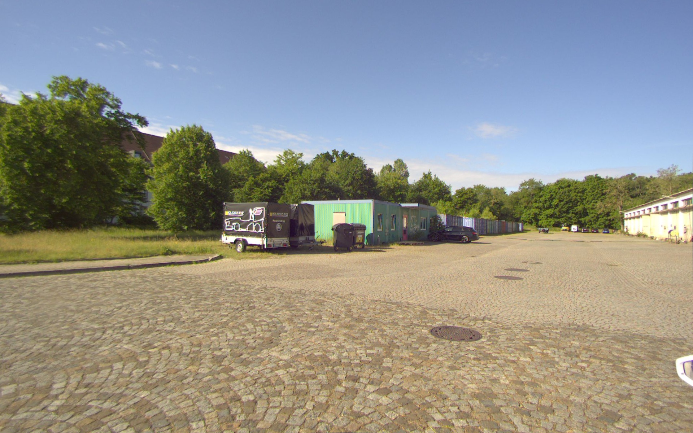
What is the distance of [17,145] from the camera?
23593 mm

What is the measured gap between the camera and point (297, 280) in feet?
29.8

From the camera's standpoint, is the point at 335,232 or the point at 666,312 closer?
the point at 666,312

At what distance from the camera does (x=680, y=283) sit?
9705 mm

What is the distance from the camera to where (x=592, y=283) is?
9419 millimetres

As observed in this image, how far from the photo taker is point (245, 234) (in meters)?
17.1

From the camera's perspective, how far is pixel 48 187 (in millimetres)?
23467

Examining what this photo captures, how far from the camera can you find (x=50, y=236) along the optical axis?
1617 centimetres

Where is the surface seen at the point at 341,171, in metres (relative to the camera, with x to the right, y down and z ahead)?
(-1.27, -8.18, 63.57)

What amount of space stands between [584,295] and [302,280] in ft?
21.2

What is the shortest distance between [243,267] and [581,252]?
18619mm

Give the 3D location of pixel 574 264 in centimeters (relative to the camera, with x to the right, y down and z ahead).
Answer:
(862, 167, 1362)

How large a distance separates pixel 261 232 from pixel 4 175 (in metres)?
17.9

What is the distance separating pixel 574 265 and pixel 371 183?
5588 centimetres

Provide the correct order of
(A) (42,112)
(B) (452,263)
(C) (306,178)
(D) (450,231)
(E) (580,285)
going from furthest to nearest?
1. (C) (306,178)
2. (D) (450,231)
3. (A) (42,112)
4. (B) (452,263)
5. (E) (580,285)

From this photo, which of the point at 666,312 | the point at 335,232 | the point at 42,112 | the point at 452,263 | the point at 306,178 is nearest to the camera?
the point at 666,312

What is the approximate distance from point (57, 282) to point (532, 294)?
36.7 ft

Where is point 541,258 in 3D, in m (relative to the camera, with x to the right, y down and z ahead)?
(8.38, 1.66, 15.49)

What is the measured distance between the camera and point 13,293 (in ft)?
23.5

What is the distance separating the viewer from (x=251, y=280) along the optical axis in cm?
928

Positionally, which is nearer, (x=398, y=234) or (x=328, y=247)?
(x=328, y=247)

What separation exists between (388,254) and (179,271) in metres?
9.10
